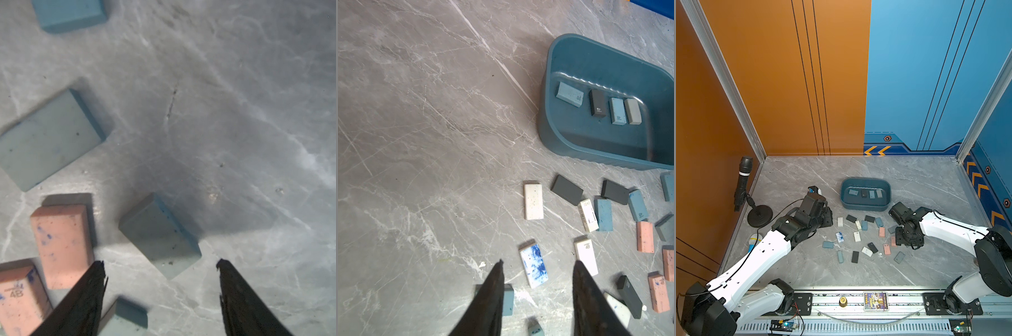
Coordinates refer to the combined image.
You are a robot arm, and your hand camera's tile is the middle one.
Q1. how far the spot at (544, 290) from the spot at (528, 210)
Report lengths in centimetres.
A1. Best guess: 9.7 cm.

Q2. Assess if the spot at (419, 40) is at a larger distance from the camera than the spot at (544, 290). (yes/no)
A2. Yes

Q3. Quick one: depth of the spot at (573, 171) in centimetres?
A3. 27.9 cm.

Q4. farther from camera: the spot at (404, 198) or the spot at (606, 23)?
A4. My answer is the spot at (606, 23).

Q5. what is distance of the spot at (556, 326) to the camera
Report lengths in centimetres.
A5. I'd estimate 23.3 cm.

